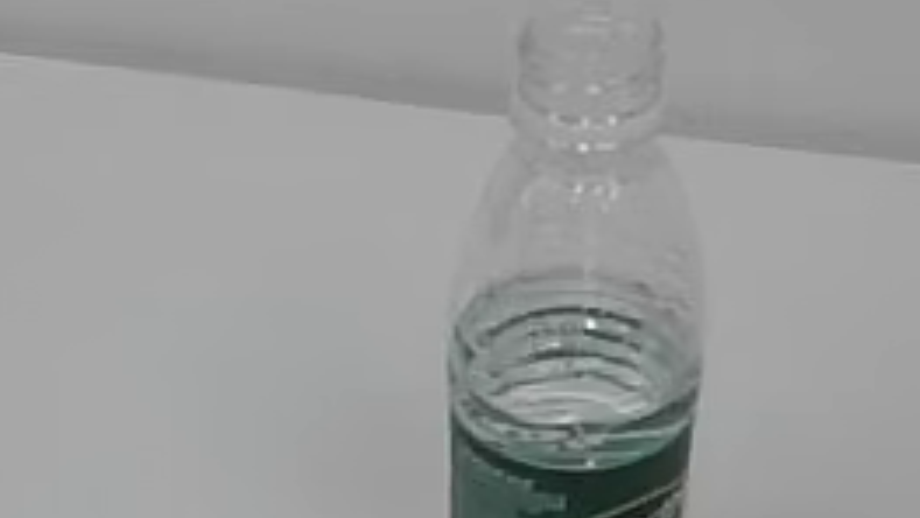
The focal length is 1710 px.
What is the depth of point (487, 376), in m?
0.39
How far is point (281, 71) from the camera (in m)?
0.67
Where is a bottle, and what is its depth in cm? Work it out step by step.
Pixel: (571, 365)
Edge pixels: (446, 346), (701, 346)
Apparent span = 701 - 446 = 255 px
True span ≈ 5.7 cm
Depth = focal length × true span / apparent span = 1710 × 5.7 / 255 = 38.2 cm
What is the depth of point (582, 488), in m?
0.39
